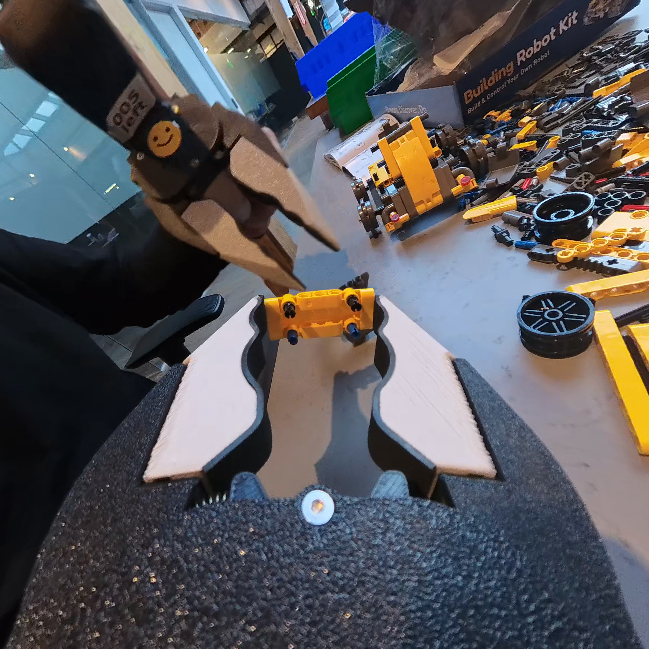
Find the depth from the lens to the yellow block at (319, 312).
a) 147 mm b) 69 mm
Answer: a
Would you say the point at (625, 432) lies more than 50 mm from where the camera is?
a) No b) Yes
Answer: b
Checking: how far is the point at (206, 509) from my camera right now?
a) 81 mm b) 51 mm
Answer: b
